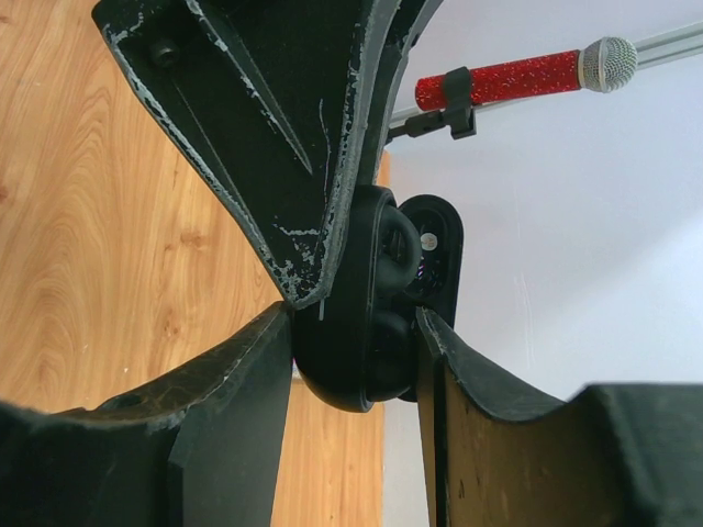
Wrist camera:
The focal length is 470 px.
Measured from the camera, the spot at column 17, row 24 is 359 mm away.
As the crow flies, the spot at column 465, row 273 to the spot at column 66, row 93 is 585 mm.
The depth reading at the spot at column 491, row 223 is 767 mm.
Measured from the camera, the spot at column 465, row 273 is 767 mm away.
